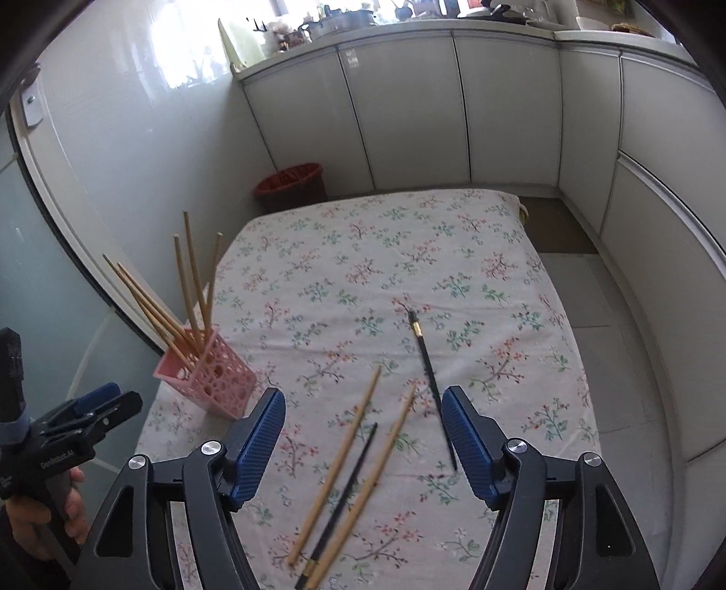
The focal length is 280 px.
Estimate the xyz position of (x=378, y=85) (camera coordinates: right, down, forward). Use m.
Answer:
(0.050, -0.821, 0.729)

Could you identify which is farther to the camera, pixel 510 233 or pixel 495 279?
pixel 510 233

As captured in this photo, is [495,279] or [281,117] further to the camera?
[281,117]

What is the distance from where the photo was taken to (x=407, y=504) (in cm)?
21.2

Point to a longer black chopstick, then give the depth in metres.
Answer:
(429, 367), 0.297 metres

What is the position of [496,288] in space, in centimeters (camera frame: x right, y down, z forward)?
(17.7, -4.1, 34.6)

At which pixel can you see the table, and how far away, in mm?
[408,254], 425 mm

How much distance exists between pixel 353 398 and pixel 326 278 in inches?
8.15

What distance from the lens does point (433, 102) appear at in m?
0.75

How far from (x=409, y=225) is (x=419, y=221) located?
0.02 m

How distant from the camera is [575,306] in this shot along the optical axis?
0.64 m

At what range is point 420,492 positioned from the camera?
0.712 ft

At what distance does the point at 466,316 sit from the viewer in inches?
13.02

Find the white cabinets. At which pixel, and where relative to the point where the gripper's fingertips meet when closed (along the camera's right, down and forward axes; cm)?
[453, 104], offset (31.8, -80.2, 61.4)

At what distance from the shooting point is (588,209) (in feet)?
2.26

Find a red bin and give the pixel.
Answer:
(292, 181)

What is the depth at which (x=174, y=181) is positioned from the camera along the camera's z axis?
559 millimetres

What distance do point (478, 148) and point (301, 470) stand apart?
113.1cm

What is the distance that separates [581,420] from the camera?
210 millimetres

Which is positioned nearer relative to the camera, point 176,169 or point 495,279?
point 495,279

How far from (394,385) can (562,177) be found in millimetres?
1148
